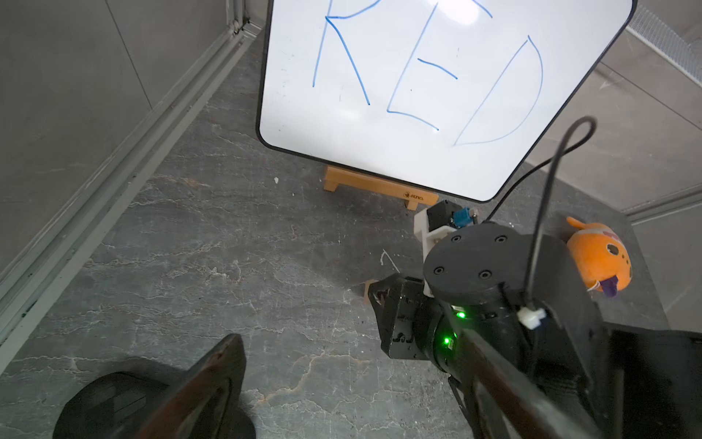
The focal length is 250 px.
Q: What is the distance between pixel (294, 284) and pixel (369, 24), measured point to point in meters? Round it. Use a full sentence.
A: The actual distance between pixel (294, 284) and pixel (369, 24) is close to 0.31 meters.
Q: I want to know how far pixel (301, 230) is from the camera. [meters] Round it. Use a full sentence.
A: Pixel (301, 230) has a depth from the camera of 0.36 meters.
Q: Tell me the distance from the viewpoint to pixel (244, 421). [meters] Round it. Use a full sentence.
A: From the lens, pixel (244, 421) is about 0.26 meters away.
Q: Can you tell how far pixel (465, 38) is from the camera in meters? Round it. Use a full sentence.
A: The range from the camera to pixel (465, 38) is 0.29 meters.
Q: Can you measure pixel (244, 421) to pixel (407, 408) in meters? Round it. Use a full sentence.
A: Pixel (244, 421) and pixel (407, 408) sit about 0.20 meters from each other.
Q: I need to know if pixel (294, 284) is closer than 0.2 meters to the camera. Answer yes or no.
A: No.
